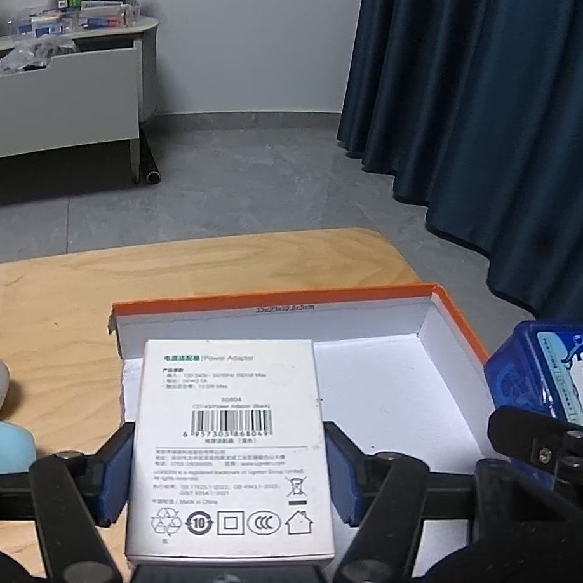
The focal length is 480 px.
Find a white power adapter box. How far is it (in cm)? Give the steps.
Pixel: (230, 451)
Edge pixels: (133, 452), (325, 449)
Apparent size = √((325 - 133)² + (452 - 449)²) = 192 px
Real size ≈ 5.6 cm
Depth = focal length · real size / apparent size = 480 · 5.6 / 192 = 14.0 cm
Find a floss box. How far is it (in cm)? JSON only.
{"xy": [562, 381], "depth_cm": 14.5}
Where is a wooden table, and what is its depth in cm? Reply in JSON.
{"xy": [29, 298], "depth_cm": 35.9}
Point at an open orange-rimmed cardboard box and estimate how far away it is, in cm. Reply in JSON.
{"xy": [366, 305], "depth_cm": 31.9}
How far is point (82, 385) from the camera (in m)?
0.300
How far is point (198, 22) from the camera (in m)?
1.306
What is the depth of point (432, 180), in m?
1.239
